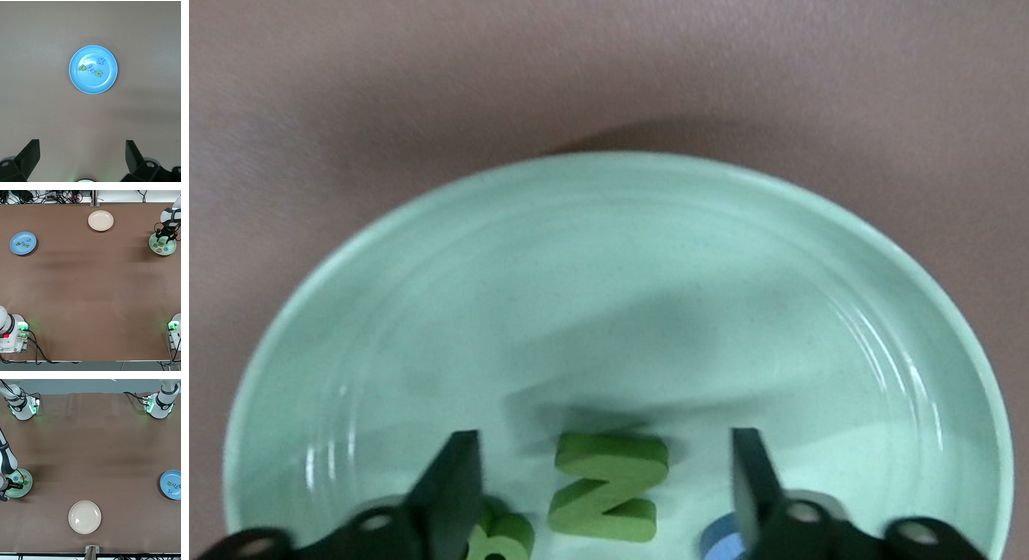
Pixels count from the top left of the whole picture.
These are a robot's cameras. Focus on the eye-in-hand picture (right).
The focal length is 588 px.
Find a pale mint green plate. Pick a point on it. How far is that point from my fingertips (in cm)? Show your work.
Where the fingertips would meet: at (605, 451), depth: about 16.4 cm
Pale mint green plate: at (611, 266), depth: about 15.1 cm
Forward = object depth - fingertip depth = 15.1 - 16.4 = -1.3 cm
Right of the fingertips: about 0.3 cm
Down from the fingertips: about -5.3 cm
Straight-line distance = sqrt(forward^2 + right^2 + down^2) = sqrt((-1.3)^2 + 0.3^2 + (-5.3)^2) = 5.5 cm
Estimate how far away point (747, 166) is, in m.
0.147
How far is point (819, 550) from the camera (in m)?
0.100
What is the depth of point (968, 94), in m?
0.142
